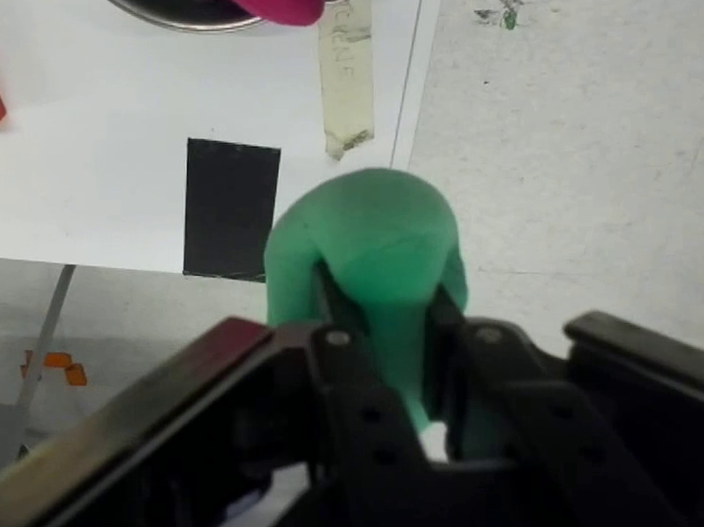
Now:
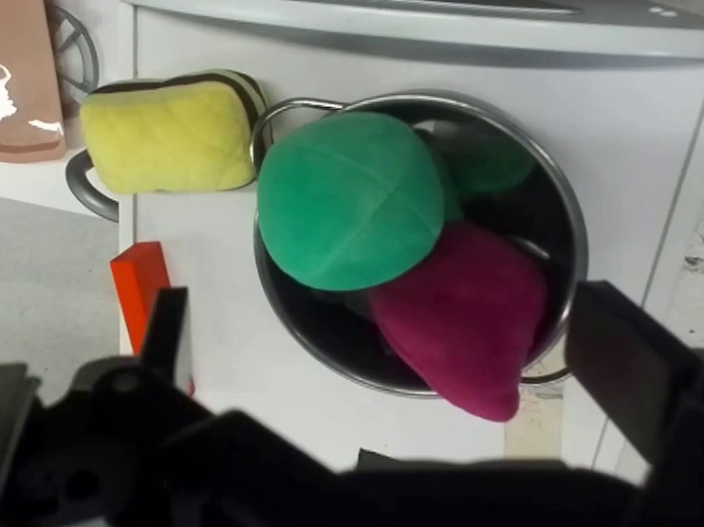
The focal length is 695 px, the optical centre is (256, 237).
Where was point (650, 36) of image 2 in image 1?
out of view
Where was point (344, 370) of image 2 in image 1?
[150, 16]
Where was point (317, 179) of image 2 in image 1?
out of view
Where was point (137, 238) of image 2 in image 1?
out of view
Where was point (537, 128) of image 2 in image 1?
out of view
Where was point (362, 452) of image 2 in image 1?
[191, 142]
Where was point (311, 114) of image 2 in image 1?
out of view
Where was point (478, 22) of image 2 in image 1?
out of view
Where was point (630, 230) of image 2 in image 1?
out of view
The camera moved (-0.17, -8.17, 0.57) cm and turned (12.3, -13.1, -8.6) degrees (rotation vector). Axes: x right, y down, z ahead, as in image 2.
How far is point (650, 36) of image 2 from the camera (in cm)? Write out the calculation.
In image 1: out of view, so can't triangulate
Estimated depth ≈ 24.0 cm
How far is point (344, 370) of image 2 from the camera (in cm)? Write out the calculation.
In image 1: (150, 16)
Lens distortion: small
Corrected for the turn = (150, 16) rotated by (-12.3, 13.1, 8.6) degrees = (333, 172)
Shift in y = 172 − 370 = -198 px
Pixels from centre = 172 − 237 = -65 px
Depth = (focal length × move down − pixels from centre × move ahead) ÷ shift = (695 × (-8.17) − (-65) × 0.57) ÷ (-198) = (-5678.15 − (-37.05)) ÷ (-198) = -5641.1 ÷ (-198) = 28.5 cm
